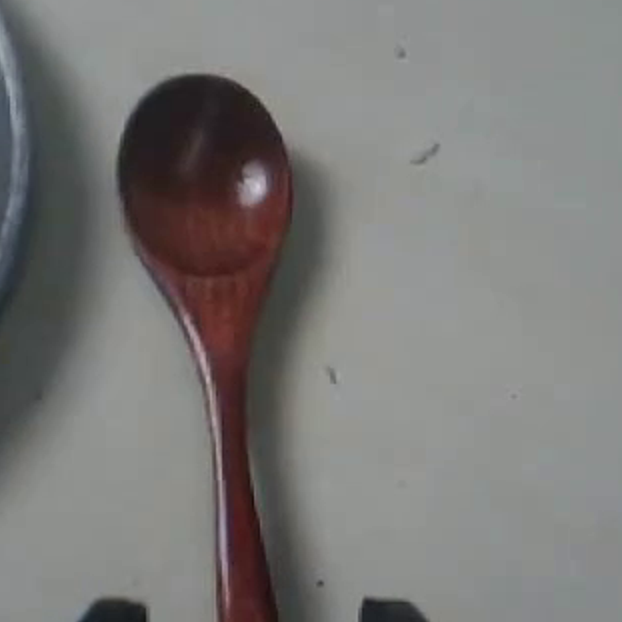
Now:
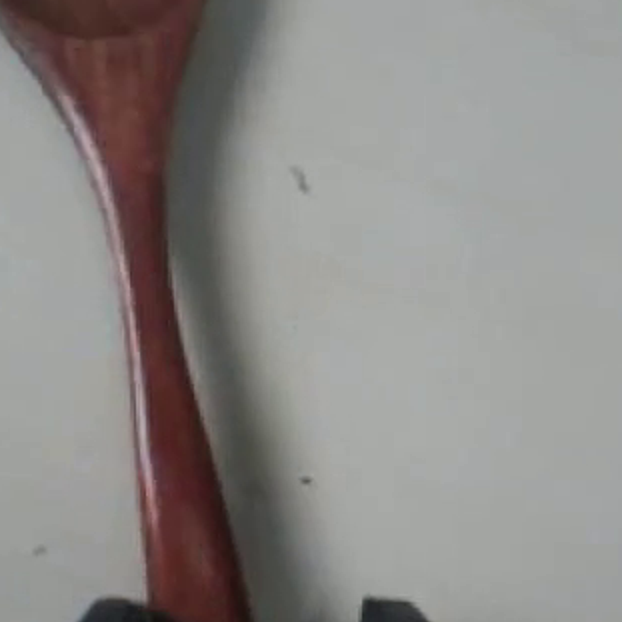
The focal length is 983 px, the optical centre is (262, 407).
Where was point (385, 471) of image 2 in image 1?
[376, 586]
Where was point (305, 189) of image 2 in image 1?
[335, 381]
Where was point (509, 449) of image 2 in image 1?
[463, 580]
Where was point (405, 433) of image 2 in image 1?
[392, 561]
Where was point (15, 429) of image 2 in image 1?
[126, 530]
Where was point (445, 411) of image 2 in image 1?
[421, 548]
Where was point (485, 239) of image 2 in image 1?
[458, 432]
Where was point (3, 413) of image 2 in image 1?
[119, 518]
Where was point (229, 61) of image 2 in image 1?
[293, 291]
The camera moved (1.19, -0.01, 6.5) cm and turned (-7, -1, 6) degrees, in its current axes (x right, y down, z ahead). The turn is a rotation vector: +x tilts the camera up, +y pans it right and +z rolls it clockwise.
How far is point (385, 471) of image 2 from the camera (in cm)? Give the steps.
Match in image 1: (376, 586)
Lens distortion: small
With the camera's turn undone = (376, 586) rotated by (7, 1, -6) degrees = (403, 451)
Parallax in y = 451 - 471 = -20 px
Pixels from centre = 451 - 407 = 44 px
Depth = (focal length · move down - pixels from centre · move ahead) / parallax = (983 · (-0.01) - 44 · 6.5) / (-20) = (-9.83 - 286) / (-20) = -295.83 / (-20) = 14.8 cm
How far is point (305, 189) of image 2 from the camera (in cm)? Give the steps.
Match in image 1: (335, 381)
Lens distortion: small
With the camera's turn undone = (335, 381) rotated by (7, 1, -6) degrees = (344, 251)
Parallax in y = 251 - 189 = 62 px
Pixels from centre = 251 - 407 = -156 px
Depth = (focal length · move down - pixels from centre · move ahead) / parallax = (983 · (-0.01) - (-156) · 6.5) / 62 = (-9.83 - (-1014)) / 62 = 1004.17 / 62 = 16.2 cm
